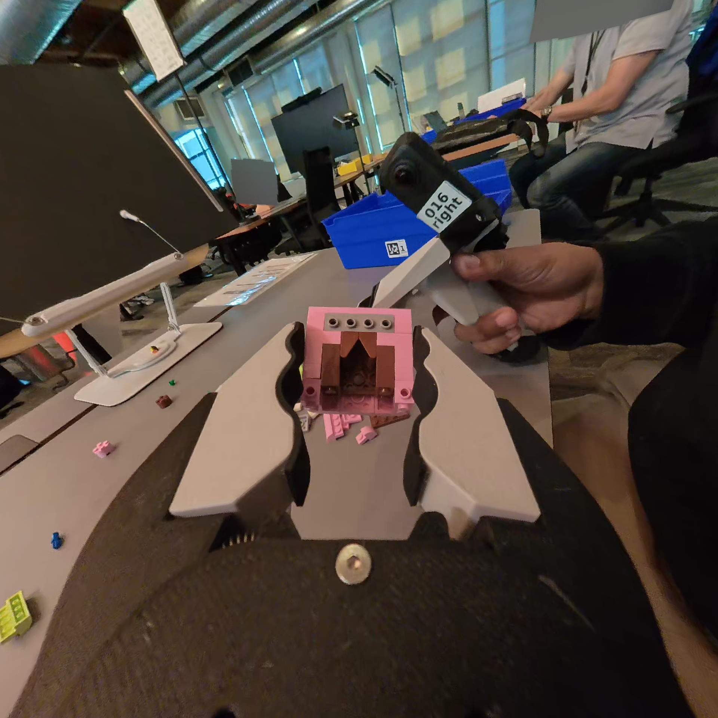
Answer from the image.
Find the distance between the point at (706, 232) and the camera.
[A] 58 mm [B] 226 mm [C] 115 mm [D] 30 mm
[B]
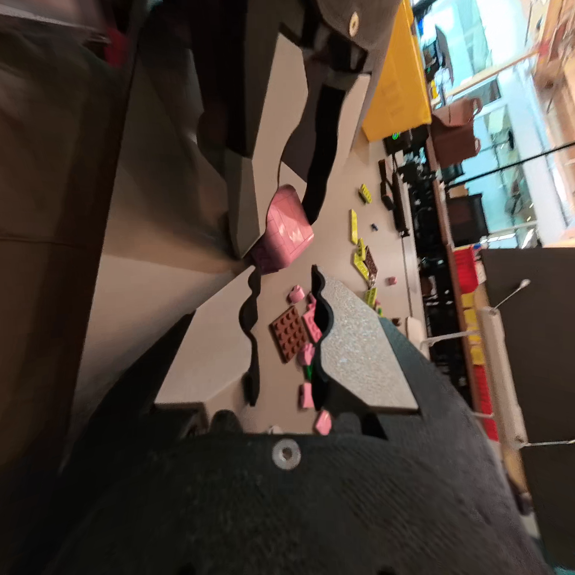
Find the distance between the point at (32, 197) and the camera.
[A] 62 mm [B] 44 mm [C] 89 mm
[C]
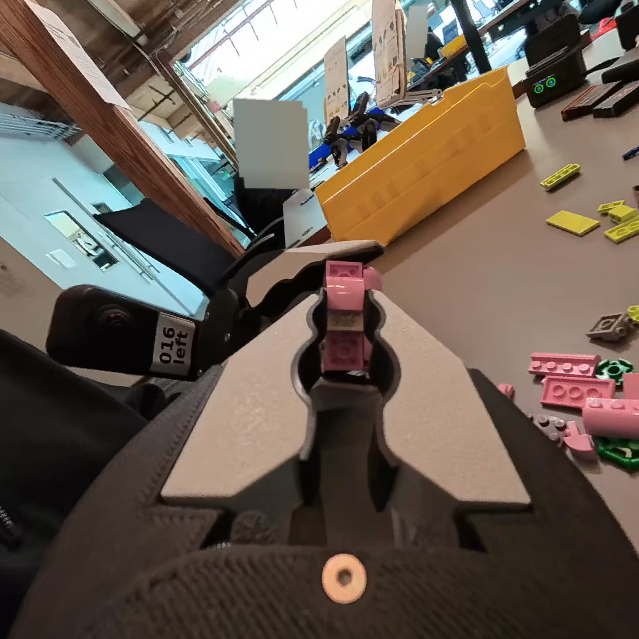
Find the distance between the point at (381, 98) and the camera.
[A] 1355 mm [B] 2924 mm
[A]
